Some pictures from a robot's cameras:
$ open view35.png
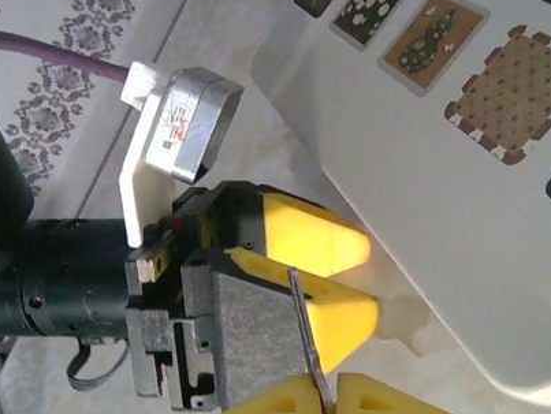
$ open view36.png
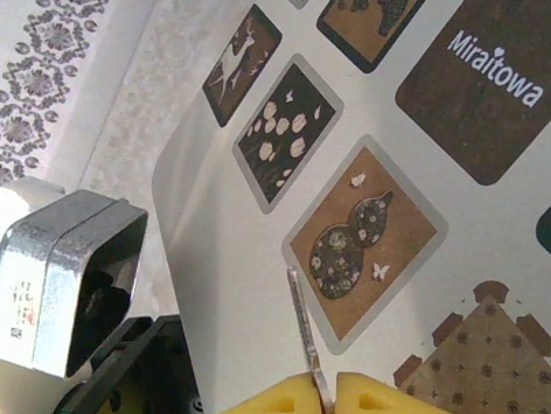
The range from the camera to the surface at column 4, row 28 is 626 millimeters.
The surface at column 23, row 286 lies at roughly 149 millimeters from the camera.
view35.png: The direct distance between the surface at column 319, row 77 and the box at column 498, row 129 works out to 107 millimeters.
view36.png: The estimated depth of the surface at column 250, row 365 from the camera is 150 millimeters.
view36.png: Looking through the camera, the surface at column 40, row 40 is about 646 millimeters away.
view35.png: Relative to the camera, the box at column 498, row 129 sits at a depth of 163 millimeters.
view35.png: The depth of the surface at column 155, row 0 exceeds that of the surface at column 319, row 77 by 507 millimeters.
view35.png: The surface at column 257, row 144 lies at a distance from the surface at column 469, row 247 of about 295 millimeters.
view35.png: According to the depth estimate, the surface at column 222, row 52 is 559 millimeters from the camera.
